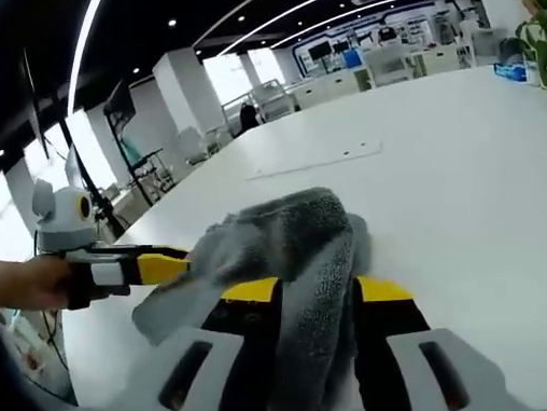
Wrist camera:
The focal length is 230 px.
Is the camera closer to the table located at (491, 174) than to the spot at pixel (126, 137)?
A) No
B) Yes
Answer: B) Yes
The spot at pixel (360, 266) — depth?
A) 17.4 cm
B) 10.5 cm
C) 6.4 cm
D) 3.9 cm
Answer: A) 17.4 cm
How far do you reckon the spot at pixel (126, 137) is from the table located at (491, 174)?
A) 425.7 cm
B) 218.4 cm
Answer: B) 218.4 cm
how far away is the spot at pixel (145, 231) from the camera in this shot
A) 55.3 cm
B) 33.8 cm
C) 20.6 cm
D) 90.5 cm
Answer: A) 55.3 cm
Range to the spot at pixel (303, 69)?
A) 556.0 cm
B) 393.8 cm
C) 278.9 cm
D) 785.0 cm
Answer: A) 556.0 cm
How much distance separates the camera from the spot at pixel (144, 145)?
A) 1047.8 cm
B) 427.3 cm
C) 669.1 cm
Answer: B) 427.3 cm
